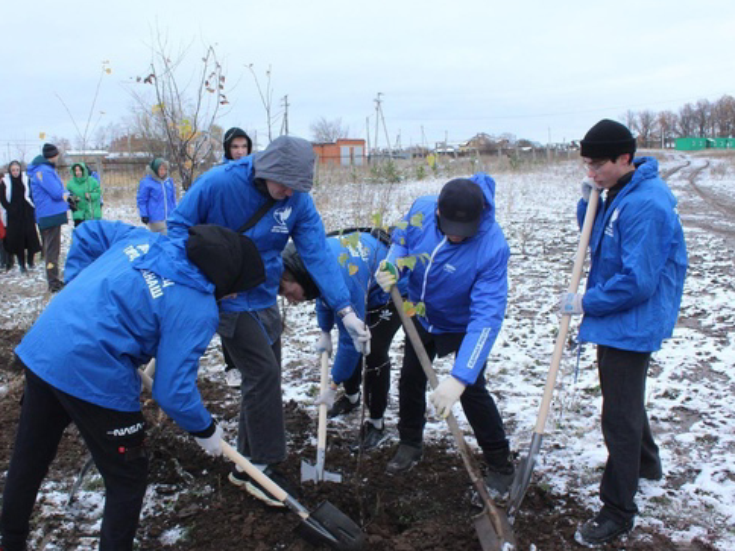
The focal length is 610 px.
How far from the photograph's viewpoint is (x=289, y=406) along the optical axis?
4142 mm

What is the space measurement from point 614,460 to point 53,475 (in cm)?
286

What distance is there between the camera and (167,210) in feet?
28.3

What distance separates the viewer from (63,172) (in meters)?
20.4

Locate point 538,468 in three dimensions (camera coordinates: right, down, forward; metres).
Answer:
(0.92, 1.05, 3.33)

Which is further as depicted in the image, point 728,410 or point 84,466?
point 728,410

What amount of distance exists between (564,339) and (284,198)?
1.46 m

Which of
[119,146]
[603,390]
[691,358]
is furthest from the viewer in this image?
[119,146]

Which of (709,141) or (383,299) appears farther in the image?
(709,141)

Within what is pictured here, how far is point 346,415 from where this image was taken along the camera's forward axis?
4.11 m

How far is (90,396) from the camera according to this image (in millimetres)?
2088

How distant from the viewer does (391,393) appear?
445 cm

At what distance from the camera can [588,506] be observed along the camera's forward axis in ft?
9.77

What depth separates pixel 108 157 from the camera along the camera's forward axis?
20150mm

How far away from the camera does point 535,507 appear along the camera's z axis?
117 inches

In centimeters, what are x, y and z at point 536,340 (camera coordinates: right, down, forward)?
(145, 56, 528)

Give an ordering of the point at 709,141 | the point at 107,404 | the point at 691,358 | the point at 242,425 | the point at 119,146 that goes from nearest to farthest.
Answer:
the point at 107,404 → the point at 242,425 → the point at 691,358 → the point at 119,146 → the point at 709,141

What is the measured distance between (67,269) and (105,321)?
2.50 ft

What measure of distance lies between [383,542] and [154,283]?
60.4 inches

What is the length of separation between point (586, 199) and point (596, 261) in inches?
17.3

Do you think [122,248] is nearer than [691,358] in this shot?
Yes

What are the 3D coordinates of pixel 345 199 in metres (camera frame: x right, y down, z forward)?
(-0.55, -1.86, 14.97)

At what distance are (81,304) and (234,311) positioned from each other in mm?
864
